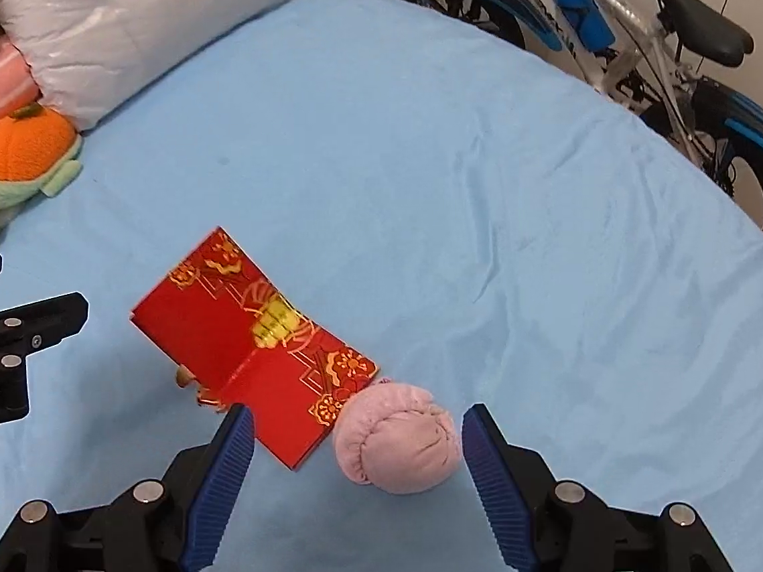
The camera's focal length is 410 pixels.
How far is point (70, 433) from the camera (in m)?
0.269
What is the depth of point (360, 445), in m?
0.216
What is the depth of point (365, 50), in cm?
43.8
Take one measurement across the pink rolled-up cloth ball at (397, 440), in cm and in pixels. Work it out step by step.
Physical size ≈ 6.2 cm
Edges: (384, 491), (413, 385)
Size in pixels = sqrt((413 - 384)^2 + (491 - 385)^2) = 110 px
